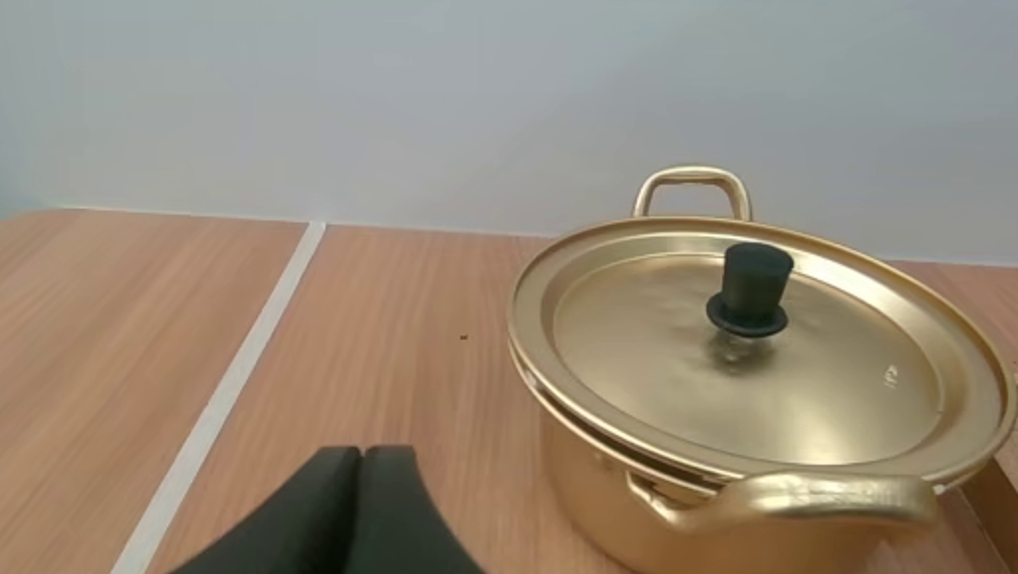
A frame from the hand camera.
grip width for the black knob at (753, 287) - 2.1 cm
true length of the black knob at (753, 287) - 3.3 cm
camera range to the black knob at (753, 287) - 26.5 cm
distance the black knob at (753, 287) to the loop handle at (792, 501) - 9.3 cm
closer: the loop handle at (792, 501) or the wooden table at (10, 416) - the loop handle
